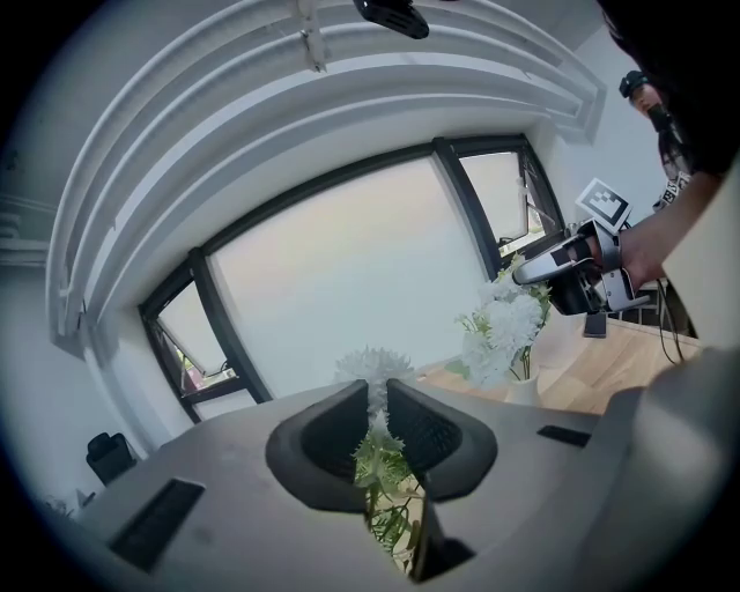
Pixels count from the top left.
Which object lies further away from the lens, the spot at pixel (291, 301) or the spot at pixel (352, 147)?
spot at pixel (291, 301)
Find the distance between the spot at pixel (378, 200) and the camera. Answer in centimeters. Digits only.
89.0
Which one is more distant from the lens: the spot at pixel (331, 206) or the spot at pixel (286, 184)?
spot at pixel (331, 206)
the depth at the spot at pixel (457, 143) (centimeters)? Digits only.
80.3
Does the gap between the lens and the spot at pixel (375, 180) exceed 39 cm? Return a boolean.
true
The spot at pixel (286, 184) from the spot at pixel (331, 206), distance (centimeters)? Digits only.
25.9
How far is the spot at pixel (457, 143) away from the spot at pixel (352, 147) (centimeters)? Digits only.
67.3
